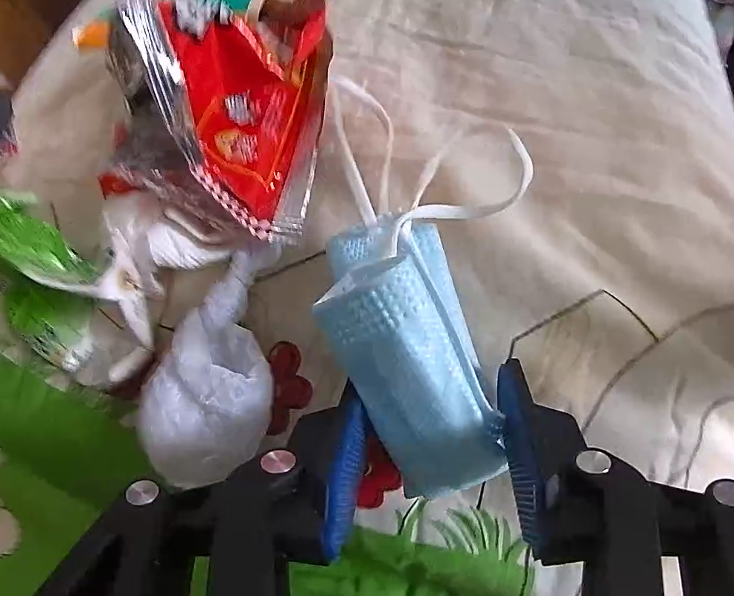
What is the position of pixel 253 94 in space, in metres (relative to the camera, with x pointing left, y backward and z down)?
(0.044, -0.155, -0.074)

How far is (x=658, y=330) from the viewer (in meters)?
0.12

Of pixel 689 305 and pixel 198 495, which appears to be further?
pixel 689 305

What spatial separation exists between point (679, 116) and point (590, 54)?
0.05 meters

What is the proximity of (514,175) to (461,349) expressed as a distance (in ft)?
0.24

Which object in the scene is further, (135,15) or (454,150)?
(454,150)

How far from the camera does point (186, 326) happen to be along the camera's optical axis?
0.13 meters

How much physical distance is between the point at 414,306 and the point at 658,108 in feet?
0.43

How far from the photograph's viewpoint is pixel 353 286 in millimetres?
104

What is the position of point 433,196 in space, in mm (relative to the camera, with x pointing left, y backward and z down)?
(-22, -152, -35)

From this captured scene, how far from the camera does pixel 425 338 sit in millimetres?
102

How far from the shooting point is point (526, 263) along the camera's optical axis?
13.6cm

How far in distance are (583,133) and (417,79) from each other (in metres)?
0.07

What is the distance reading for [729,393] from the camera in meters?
0.11

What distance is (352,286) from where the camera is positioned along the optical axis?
104 millimetres

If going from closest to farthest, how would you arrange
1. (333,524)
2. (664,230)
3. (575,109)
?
1. (333,524)
2. (664,230)
3. (575,109)

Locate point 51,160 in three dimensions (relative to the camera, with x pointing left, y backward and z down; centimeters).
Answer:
(19.4, -21.9, -7.5)

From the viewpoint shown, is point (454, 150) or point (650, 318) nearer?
point (650, 318)

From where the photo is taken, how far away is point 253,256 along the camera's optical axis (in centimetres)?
15.4

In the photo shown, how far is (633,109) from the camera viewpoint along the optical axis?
0.14 m

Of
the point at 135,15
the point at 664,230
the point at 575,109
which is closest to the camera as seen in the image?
the point at 135,15

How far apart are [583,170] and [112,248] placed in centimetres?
16.8

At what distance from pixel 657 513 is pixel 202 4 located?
18.7cm
